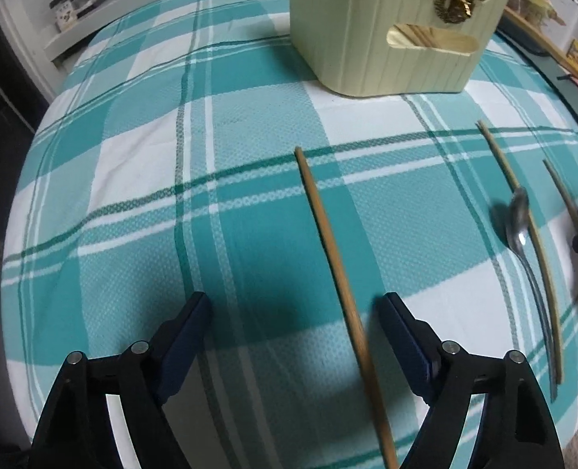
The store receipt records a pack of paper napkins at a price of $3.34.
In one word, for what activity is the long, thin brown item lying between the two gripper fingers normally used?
Eating
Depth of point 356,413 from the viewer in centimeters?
approximately 9.7 centimetres
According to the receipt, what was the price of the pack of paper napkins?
The pack of paper napkins cost $3.34.
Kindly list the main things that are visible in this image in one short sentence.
The image shows wooden chopsticks, a metal spoon, a cream utensil holder, a checked cloth and black gripper fingers.
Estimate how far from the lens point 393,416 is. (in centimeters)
approximately 9.5 centimetres
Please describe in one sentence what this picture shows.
A robotic gripper is positioned above a table covered with a teal and white checked cloth, with a wooden chopstick between its black fingers and a cream holder and other utensils nearby.
